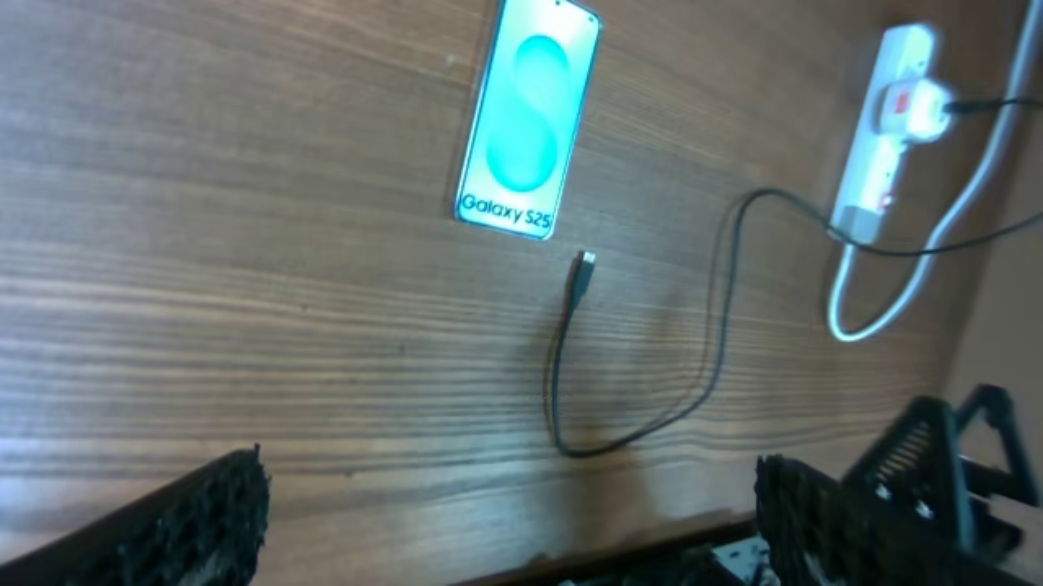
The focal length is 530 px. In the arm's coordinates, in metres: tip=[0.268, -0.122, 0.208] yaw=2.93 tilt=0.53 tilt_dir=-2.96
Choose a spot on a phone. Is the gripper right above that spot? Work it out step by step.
Phone: at (548, 30)
Going straight down, the gripper lands at: (322, 259)
Offset right in the image: about 0.140 m
Offset up in the image: about 0.129 m
Image right, in the arm's axes = (cos(yaw), sin(yaw)) = (cos(2.93), sin(2.93)) = (-0.978, 0.210)
Image up, in the arm's axes = (-sin(yaw), cos(yaw)) = (-0.210, -0.978)
Move = offset right * image right + offset up * image up = 0.140 * (-0.978, 0.210) + 0.129 * (-0.210, -0.978) = (-0.164, -0.097) m
Goal = tip + move = (0.268, -0.122) + (-0.164, -0.097) = (0.104, -0.219) m
Length of the move = sqrt((-0.164)^2 + (-0.097)^2) = 0.191 m
Lined up (within 0.02 m)? 0.191 >= 0.02, so no
